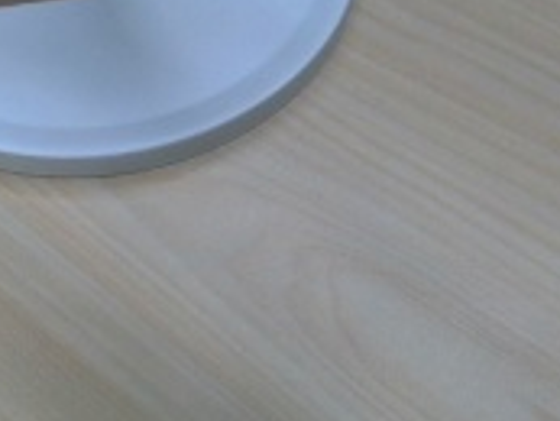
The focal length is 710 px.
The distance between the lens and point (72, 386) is 0.200 metres.
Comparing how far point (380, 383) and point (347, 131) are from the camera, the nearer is point (380, 383).
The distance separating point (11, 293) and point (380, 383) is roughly 0.115 metres.
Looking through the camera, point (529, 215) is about 0.243 metres away.
